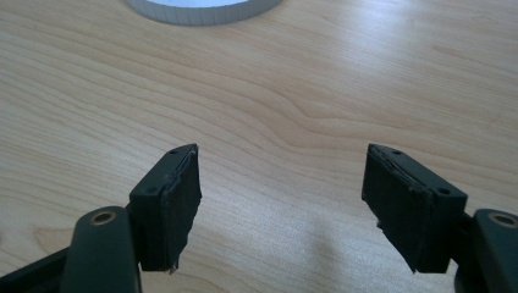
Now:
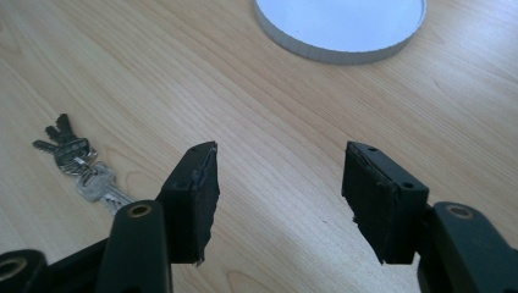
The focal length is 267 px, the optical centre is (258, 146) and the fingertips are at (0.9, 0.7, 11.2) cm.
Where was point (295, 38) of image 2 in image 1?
[169, 5]
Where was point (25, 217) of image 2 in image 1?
out of view
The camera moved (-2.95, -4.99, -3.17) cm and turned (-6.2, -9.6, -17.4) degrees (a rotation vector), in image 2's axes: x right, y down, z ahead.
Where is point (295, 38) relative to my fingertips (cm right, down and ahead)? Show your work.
Same point in image 1: (169, 5)
Lens distortion: small
Without the rotation = (169, 5) rotated by (6.2, 9.6, 17.4) degrees = (263, -44)
Parallax in y = -44 - 38 = -82 px
Pixels from centre = -44 - 146 = -190 px
Depth = (focal length * move down - pixels from centre * move ahead) / parallax = (267 * (-4.99) - (-190) * (-3.17)) / (-82) = (-1332.33 - 602.3) / (-82) = -1934.63 / (-82) = 23.6 cm
Right of the camera = (x - centre x) * depth / focal length = (295 - 258) * 23.6 / 267 = 3.3 cm
Down from the camera = (y - centre y) * depth / focal length = (38 - 146) * 23.6 / 267 = -9.5 cm
Offset = (right, down, depth) - fingertips = (3.3, -9.5, 23.6) - (0.9, 0.7, 11.2) = (2.4, -10.2, 12.4) cm
Would closing now pinch that exact spot? no
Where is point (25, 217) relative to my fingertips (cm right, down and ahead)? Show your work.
Same point in image 1: out of view, so can't triangulate
Estimated depth ~ 17.9 cm
Right of the camera ~ -15.8 cm
Down from the camera ~ 4.9 cm
Offset = (right, down, depth) - fingertips = (-15.8, 4.9, 17.9) - (0.9, 0.7, 11.2) = (-16.7, 4.2, 6.7) cm
Would closing now pinch that exact spot? no
